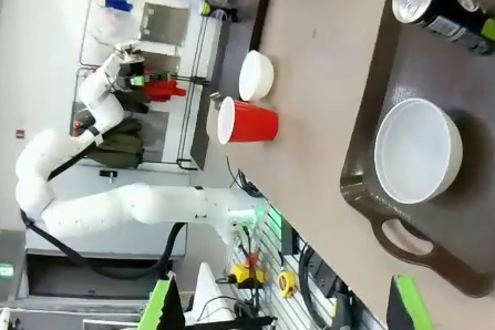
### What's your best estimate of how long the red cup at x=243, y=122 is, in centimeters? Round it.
around 13 centimeters

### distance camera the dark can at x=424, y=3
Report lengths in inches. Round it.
The depth is 12 inches.

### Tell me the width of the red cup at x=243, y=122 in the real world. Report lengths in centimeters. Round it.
Probably around 8 centimeters.

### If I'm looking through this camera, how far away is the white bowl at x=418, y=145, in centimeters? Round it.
The white bowl at x=418, y=145 sits about 45 centimeters away.

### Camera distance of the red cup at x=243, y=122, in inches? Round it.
About 31 inches.

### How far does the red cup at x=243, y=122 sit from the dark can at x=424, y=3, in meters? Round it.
Straight line: 0.51 meters.

